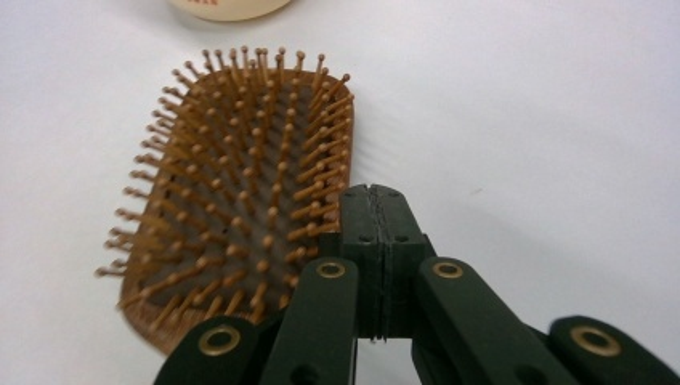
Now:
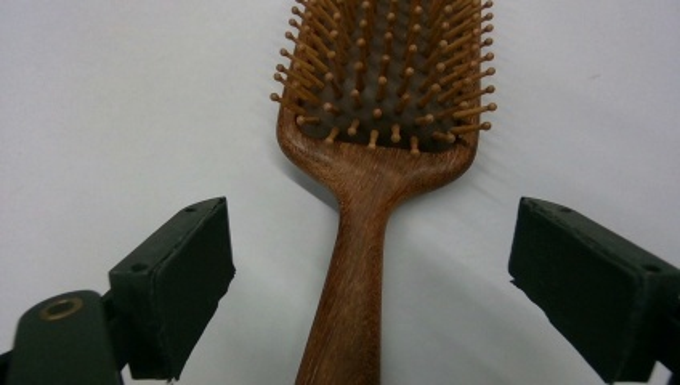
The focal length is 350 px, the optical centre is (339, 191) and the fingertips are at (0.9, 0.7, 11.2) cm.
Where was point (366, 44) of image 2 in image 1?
[225, 183]
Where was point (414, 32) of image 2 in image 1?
[279, 171]
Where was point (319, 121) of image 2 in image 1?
[166, 290]
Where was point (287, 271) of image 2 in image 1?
out of view
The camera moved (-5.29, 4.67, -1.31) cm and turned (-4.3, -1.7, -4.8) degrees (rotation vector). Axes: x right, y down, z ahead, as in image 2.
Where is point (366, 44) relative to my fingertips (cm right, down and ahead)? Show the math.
Match in image 1: (225, 183)
Lens distortion: small
With the camera's turn undone = (225, 183) rotated by (4.3, 1.7, 4.8) degrees = (238, 148)
Disparity in x = 238 - 366 = -128 px
Pixels from centre = 238 - 339 = -101 px
Depth = (focal length * move right - pixels from centre * move ahead) / disparity = (350 * (-5.29) - (-101) * (-1.31)) / (-128) = (-1851.5 - 132.31) / (-128) = -1983.81 / (-128) = 15.5 cm
Right of the camera = (x - centre x) * depth / focal length = (366 - 339) * 15.5 / 350 = 1.2 cm
Down from the camera = (y - centre y) * depth / focal length = (44 - 191) * 15.5 / 350 = -6.5 cm
Offset = (right, down, depth) - fingertips = (1.2, -6.5, 15.5) - (0.9, 0.7, 11.2) = (0.3, -7.2, 4.3) cm
Between the fingers? no
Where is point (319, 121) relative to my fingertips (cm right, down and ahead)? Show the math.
Match in image 1: (166, 290)
Lens distortion: small
With the camera's turn undone = (166, 290) rotated by (4.3, 1.7, 4.8) degrees = (175, 247)
Disparity in x = 175 - 319 = -144 px
Pixels from centre = 175 - 339 = -164 px
Depth = (focal length * move right - pixels from centre * move ahead) / disparity = (350 * (-5.29) - (-164) * (-1.31)) / (-144) = (-1851.5 - 214.84) / (-144) = -2066.34 / (-144) = 14.3 cm
Right of the camera = (x - centre x) * depth / focal length = (319 - 339) * 14.3 / 350 = -0.8 cm
Down from the camera = (y - centre y) * depth / focal length = (121 - 191) * 14.3 / 350 = -2.9 cm
Offset = (right, down, depth) - fingertips = (-0.8, -2.9, 14.3) - (0.9, 0.7, 11.2) = (-1.7, -3.6, 3.1) cm
Between the fingers? no
